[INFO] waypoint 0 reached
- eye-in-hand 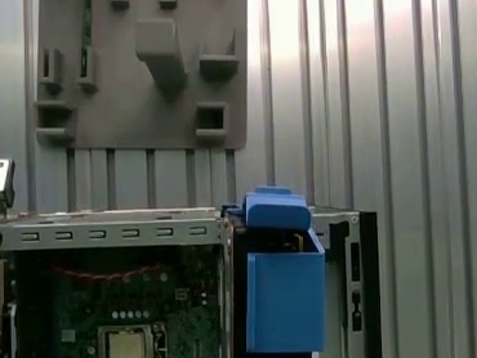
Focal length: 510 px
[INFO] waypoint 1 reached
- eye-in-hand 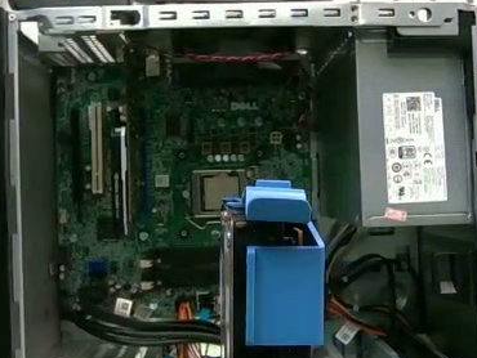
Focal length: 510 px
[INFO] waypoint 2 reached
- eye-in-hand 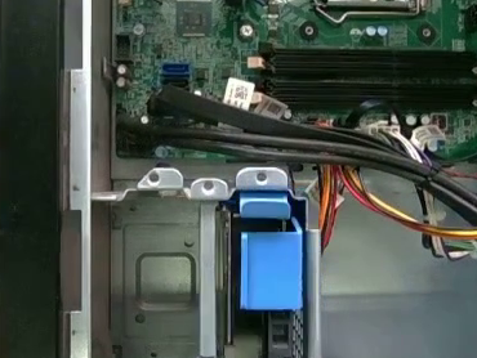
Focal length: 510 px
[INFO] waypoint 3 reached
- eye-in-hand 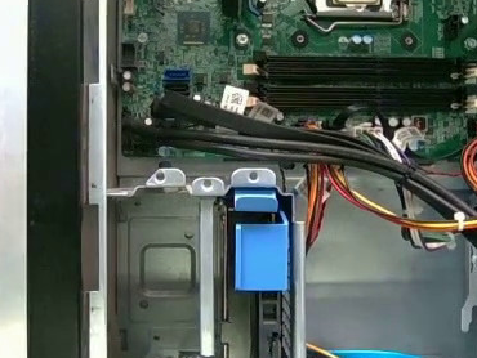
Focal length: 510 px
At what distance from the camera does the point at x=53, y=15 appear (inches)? 7.0 inches
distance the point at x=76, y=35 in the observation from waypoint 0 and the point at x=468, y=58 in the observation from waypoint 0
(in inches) 15.8 inches
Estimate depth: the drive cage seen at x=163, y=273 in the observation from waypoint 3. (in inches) 13.8 inches
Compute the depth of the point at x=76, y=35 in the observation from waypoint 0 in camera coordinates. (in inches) 19.7 inches
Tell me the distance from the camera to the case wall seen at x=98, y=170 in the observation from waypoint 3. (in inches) 7.3 inches
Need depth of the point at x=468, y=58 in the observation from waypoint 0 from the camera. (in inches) 20.8 inches
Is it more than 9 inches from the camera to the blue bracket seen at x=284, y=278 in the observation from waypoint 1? no
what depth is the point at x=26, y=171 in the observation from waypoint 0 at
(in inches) 19.8 inches
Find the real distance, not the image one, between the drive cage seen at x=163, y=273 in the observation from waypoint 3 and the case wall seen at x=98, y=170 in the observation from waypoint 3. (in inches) 7.0 inches
